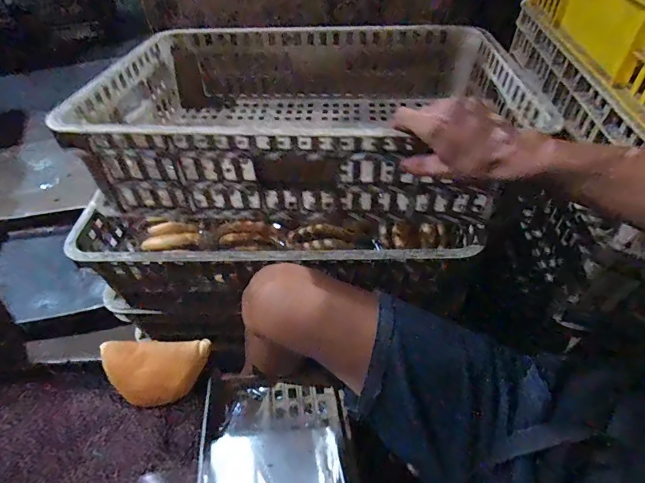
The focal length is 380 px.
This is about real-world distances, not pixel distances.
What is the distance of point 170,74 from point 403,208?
55.0 cm

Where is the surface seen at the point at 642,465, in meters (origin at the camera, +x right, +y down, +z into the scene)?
(0.268, 0.188, 0.321)

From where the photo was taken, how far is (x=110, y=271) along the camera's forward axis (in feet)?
1.799

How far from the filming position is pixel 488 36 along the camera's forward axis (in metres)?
0.665

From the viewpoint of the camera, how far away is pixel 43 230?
1.119m

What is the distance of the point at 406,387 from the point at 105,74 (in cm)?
59.3

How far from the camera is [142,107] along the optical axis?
0.638 meters

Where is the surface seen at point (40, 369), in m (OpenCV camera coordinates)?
(-0.400, 0.182, 0.543)

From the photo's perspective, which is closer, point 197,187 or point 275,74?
point 197,187

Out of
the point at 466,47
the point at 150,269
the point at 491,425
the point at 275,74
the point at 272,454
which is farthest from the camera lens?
the point at 275,74

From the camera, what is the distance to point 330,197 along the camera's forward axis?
49.4cm

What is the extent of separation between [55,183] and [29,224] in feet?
0.822

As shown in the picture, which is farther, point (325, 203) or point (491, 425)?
point (325, 203)

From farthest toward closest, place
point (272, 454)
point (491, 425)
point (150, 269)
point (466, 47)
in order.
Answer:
point (466, 47)
point (150, 269)
point (272, 454)
point (491, 425)

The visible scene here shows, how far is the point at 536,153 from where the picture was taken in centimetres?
35.1

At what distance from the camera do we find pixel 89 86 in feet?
1.739

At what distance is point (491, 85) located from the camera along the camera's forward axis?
612 mm

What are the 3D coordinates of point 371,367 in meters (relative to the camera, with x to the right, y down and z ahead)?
(0.054, 0.138, 0.420)

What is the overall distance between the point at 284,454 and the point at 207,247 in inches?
13.41

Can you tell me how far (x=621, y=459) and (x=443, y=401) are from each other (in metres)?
0.149

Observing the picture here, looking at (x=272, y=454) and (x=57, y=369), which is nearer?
(x=272, y=454)

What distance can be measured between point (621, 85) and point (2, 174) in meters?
1.744

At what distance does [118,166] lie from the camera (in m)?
0.469
